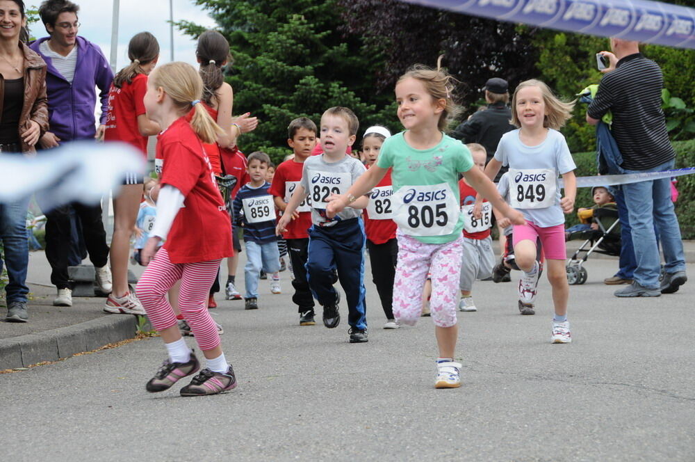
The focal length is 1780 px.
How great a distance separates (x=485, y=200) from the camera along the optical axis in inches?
363

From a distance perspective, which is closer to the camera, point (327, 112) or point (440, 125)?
point (440, 125)

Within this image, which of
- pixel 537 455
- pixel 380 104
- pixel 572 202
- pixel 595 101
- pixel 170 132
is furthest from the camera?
pixel 380 104

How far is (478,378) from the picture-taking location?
29.0 ft

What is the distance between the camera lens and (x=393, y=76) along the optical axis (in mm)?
49247

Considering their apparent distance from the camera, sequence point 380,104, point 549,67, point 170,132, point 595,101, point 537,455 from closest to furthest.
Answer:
1. point 537,455
2. point 170,132
3. point 595,101
4. point 549,67
5. point 380,104

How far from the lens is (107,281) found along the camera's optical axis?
15220mm

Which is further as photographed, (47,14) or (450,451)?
(47,14)

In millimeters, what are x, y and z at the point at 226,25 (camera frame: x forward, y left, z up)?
(62293, 4249, 7195)

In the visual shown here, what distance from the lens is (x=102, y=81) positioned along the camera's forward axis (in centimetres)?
1360

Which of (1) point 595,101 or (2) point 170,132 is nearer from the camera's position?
(2) point 170,132

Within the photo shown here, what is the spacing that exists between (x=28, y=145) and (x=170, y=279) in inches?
149

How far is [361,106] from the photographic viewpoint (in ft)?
173

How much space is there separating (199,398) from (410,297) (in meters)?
1.26

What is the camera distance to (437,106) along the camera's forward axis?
9091 millimetres

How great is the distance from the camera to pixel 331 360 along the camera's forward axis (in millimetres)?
10273

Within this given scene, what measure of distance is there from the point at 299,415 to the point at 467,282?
8.13m

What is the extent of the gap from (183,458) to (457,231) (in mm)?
3126

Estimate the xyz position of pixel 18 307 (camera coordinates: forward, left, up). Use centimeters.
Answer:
(1214, 225, -52)

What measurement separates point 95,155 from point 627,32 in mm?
9862

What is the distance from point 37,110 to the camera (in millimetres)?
12325

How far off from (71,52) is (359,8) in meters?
35.0

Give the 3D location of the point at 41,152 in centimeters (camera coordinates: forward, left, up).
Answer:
(1262, 217, 56)
